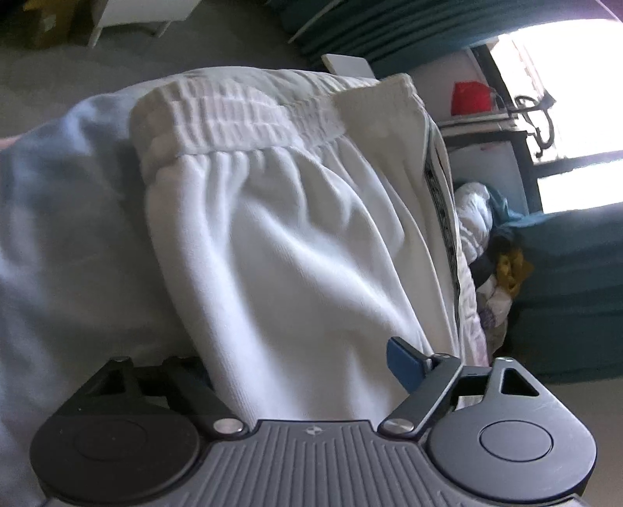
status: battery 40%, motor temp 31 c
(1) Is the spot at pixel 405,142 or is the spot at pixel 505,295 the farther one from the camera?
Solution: The spot at pixel 505,295.
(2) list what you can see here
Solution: a white garment with a stretchy waistband, bedding, teal curtains, a window, a red object by the window and a dark gripper.
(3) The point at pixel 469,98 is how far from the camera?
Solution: 1.039 metres.
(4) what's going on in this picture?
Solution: a dark two-fingered gripper is held over a pale garment with an elastic waistband, laid out on what looks like a bed in a room with a bright window.
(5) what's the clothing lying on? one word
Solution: bed
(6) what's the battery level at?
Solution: it's at 40%
